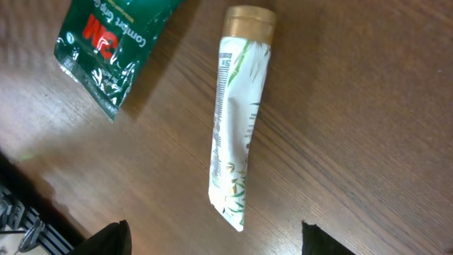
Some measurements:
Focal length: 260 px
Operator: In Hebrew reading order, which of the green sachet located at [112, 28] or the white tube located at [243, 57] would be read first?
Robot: The white tube
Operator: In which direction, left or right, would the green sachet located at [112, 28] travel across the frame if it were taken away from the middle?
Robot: Left
